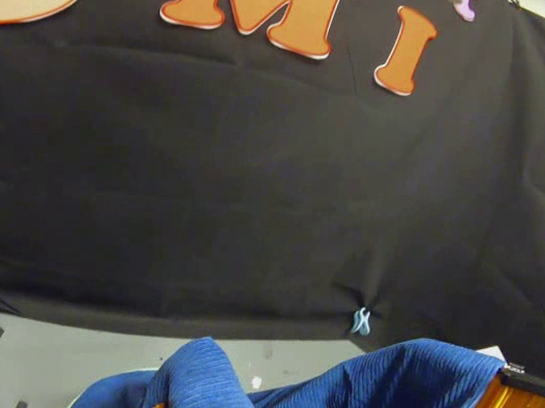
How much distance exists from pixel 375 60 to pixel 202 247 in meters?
0.696

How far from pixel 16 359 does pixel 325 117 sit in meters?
1.147

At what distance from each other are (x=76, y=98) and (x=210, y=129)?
282mm

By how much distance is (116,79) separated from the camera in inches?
20.94

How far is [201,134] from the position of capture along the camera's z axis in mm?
670

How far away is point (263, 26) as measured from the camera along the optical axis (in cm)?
56.4

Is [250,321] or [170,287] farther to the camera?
[250,321]

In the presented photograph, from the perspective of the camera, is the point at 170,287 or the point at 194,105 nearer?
the point at 194,105

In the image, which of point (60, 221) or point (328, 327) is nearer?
point (60, 221)

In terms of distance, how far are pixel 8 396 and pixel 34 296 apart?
366 millimetres

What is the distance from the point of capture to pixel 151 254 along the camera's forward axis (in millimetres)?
809

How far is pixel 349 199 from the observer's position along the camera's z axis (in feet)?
2.985

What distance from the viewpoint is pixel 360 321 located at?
1.265 metres

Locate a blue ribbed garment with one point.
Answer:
[344, 399]

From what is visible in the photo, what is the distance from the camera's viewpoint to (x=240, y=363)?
3.356ft

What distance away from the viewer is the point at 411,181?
93.1 centimetres

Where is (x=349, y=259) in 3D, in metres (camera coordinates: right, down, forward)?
(0.259, 0.196, 1.062)

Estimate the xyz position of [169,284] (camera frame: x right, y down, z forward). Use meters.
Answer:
(-0.293, 0.263, 0.888)
